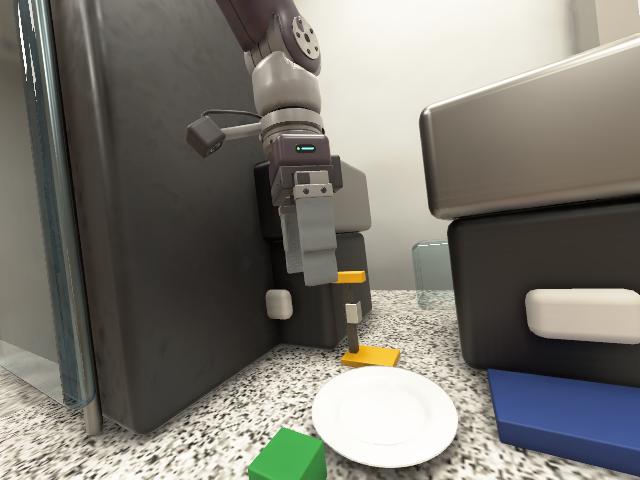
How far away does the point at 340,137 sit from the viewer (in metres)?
1.285

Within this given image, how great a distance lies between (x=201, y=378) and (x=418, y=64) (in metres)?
1.363

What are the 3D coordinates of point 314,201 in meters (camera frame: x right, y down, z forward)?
(-0.005, -0.032, 0.204)

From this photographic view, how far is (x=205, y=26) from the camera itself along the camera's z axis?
44.1cm

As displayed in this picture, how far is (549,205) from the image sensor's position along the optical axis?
0.994ft

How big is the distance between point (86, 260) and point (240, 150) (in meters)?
0.300

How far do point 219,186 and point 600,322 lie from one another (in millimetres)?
543

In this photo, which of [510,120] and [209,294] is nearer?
[510,120]

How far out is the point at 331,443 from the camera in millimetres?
253

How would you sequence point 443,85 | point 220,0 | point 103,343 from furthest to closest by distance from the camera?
point 443,85 > point 103,343 > point 220,0

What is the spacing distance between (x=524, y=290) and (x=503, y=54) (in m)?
1.085

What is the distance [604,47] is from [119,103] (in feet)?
1.848

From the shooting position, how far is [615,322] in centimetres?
26.4

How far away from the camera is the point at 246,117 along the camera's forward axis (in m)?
0.509

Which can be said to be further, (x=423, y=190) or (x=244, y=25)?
(x=423, y=190)

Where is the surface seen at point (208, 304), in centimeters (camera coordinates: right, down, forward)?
(-17.7, 10.2, 39.0)

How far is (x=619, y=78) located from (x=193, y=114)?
0.541 m

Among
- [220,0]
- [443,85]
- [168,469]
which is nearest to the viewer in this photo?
[220,0]

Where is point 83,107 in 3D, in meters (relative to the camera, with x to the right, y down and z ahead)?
(-0.300, -0.168, 0.312)

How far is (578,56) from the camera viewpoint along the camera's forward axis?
10.81 inches

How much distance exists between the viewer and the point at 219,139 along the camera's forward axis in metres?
0.220

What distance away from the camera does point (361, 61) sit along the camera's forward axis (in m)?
1.207

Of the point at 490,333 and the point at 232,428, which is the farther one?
the point at 490,333
